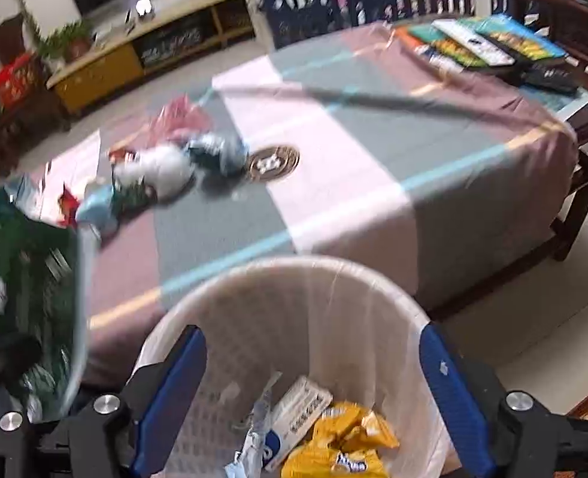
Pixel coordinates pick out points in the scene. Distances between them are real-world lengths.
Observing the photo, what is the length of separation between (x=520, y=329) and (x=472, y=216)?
0.437 meters

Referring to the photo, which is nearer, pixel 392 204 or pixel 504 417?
pixel 504 417

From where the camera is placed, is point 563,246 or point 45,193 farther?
point 563,246

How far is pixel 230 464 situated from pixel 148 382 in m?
0.353

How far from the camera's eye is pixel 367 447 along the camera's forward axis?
1.195 ft

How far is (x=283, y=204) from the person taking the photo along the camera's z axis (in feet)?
1.396

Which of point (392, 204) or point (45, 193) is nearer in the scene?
point (392, 204)

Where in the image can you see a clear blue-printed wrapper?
(255,439)

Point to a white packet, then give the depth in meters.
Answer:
[300, 412], 0.417 meters

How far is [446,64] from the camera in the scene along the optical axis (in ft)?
1.696

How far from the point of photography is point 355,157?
44.8 cm

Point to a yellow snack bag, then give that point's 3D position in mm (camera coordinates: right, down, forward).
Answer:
(339,451), at (47, 235, 358)

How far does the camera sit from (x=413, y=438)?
0.977 feet

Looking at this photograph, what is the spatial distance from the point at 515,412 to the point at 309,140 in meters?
0.464

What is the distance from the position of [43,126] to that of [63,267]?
308.7 cm

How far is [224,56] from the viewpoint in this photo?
2185 millimetres

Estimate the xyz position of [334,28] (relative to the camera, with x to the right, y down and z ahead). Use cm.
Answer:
(18.1, -100.9, 155.8)

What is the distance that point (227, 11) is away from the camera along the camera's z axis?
2.111 meters

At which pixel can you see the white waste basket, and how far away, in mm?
(297,301), 376 mm

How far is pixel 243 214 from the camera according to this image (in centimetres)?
43.3

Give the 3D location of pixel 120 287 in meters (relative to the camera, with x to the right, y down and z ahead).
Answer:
(-0.210, 0.059, 0.408)
